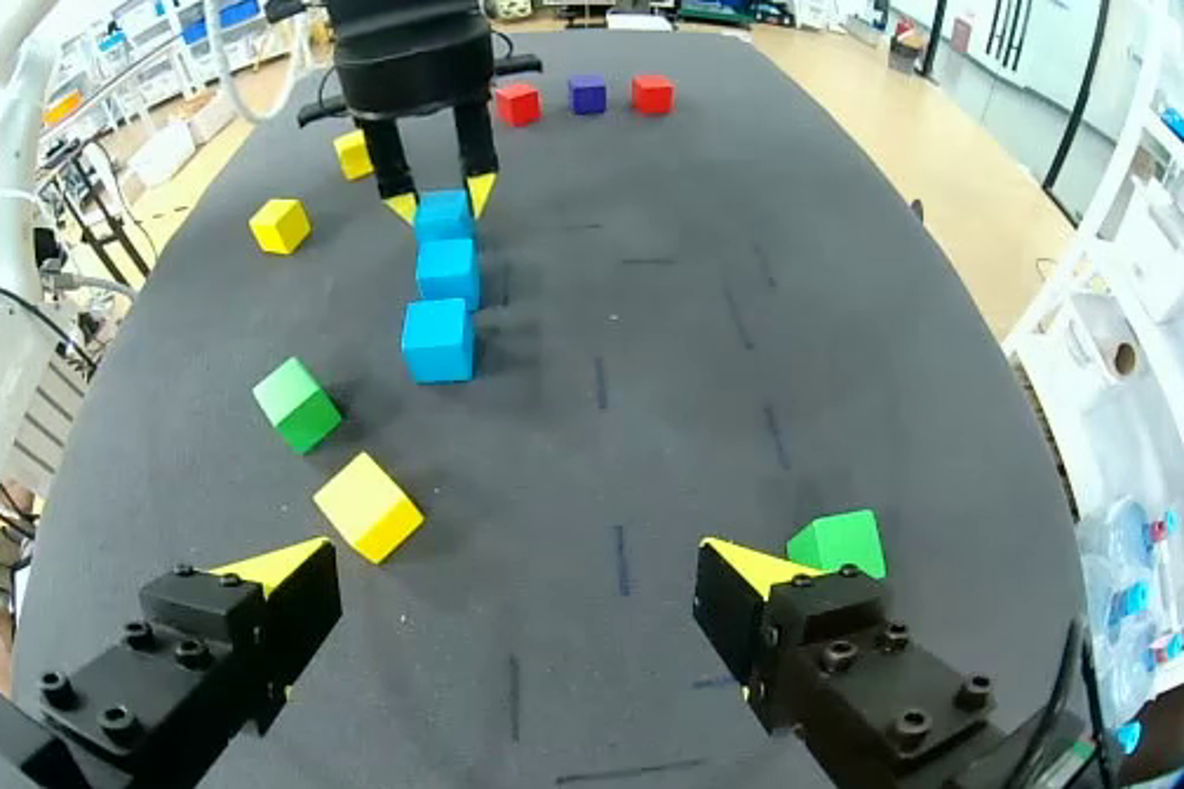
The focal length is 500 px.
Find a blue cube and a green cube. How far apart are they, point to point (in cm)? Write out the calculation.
Blue cube: pixel (438, 336), depth ~ 23.1 cm
Green cube: pixel (297, 407), depth ~ 21.4 cm
Difference across the image ~ 7.3 cm
Depth difference = 23.1 - 21.4 = 1.7 cm
Straight-line distance = sqrt(difference across the image**2 + depth difference**2) = sqrt(7.3**2 + 1.7**2) = 7.5 cm
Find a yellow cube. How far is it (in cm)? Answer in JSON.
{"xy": [365, 506], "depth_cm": 18.3}
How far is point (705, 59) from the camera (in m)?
0.511
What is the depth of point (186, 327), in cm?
29.7
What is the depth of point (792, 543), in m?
0.182
